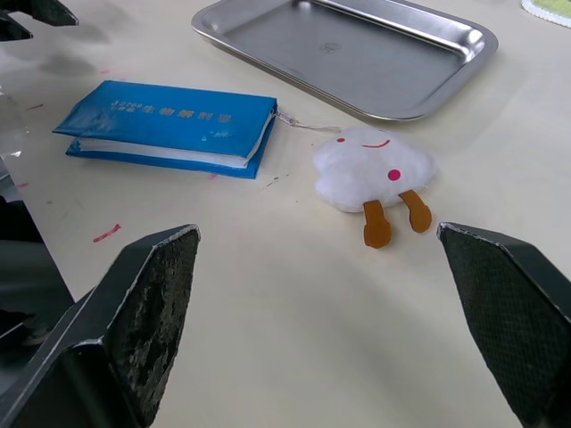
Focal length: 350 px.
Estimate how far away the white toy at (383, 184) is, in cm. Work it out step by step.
True size ≈ 9.6 cm
Edges: (337, 135), (426, 229)
Size in pixels = sqrt((426 - 337)^2 + (229 - 135)^2) = 129 px
Depth = focal length * true size / size in pixels = 350 * 9.6 / 129 = 26.0 cm
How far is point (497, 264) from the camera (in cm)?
7.5
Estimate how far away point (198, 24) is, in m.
0.42
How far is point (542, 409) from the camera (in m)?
0.06
